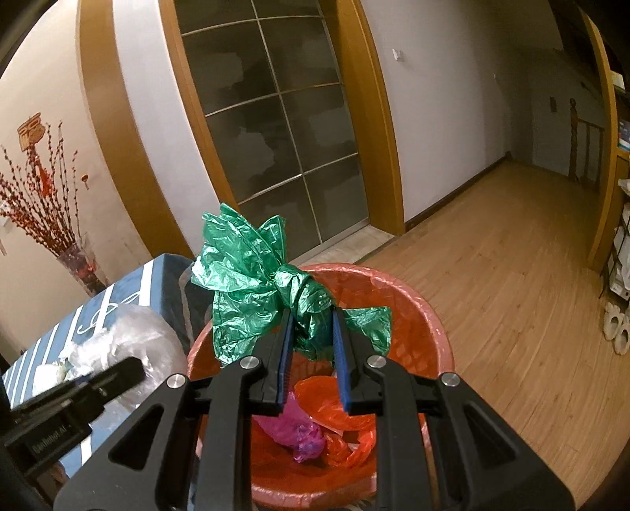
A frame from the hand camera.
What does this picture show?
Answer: A black gripper holds a shiny green plastic bag over a reddish-orange bin in a home with a wooden floor.
how far away is the orange bin seen at <433, 334> from the camera in this shot
I need it in cm. Answer in JSON.
Answer: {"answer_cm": 19.5}
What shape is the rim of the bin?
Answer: The rim of the bin is round.
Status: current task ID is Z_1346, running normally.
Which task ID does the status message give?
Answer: The task ID is Z_1346.
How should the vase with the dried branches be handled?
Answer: Gently, keeping it upright.
